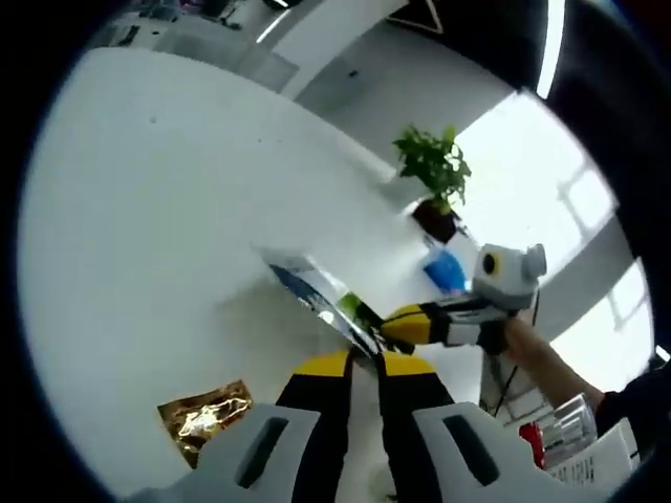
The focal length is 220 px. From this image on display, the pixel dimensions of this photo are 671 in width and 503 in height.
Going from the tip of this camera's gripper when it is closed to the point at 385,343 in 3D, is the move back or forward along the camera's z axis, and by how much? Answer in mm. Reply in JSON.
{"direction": "forward", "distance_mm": 83}

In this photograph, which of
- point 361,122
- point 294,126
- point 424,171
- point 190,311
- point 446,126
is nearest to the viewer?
point 190,311

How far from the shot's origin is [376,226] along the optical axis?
1.553 ft

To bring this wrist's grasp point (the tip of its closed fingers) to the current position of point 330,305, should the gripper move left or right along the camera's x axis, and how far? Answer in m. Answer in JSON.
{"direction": "left", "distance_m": 0.021}

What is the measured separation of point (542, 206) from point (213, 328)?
97.45 inches

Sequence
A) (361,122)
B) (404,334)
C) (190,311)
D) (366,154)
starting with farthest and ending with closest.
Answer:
1. (361,122)
2. (366,154)
3. (404,334)
4. (190,311)

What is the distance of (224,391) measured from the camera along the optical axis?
9.9 centimetres

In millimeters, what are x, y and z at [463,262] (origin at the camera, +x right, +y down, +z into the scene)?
(281, 12, 538)

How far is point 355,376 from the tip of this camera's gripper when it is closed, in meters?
0.08

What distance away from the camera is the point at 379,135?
2.21m

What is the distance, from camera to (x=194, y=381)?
8.9 cm

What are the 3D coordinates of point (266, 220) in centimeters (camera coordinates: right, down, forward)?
(-9.8, -4.1, 22.6)

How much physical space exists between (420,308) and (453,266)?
35.2 centimetres

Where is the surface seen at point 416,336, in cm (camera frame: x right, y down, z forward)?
(5.6, 7.4, 19.5)

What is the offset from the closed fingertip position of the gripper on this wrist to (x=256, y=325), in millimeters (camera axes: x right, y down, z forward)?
(-72, 0, 24)

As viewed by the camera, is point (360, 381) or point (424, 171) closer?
point (360, 381)

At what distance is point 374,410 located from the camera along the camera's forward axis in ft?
0.56

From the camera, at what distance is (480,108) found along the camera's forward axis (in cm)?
169.9

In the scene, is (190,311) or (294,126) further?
(294,126)

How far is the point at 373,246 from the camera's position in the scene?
1.282 feet

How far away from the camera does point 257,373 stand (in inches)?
4.91

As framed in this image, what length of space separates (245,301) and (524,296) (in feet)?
0.85

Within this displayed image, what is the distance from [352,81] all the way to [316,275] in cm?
296.3

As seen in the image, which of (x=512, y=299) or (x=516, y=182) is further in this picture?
(x=516, y=182)

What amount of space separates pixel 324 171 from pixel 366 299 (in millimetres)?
311

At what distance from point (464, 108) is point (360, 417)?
8.645 ft

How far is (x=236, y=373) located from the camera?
114mm
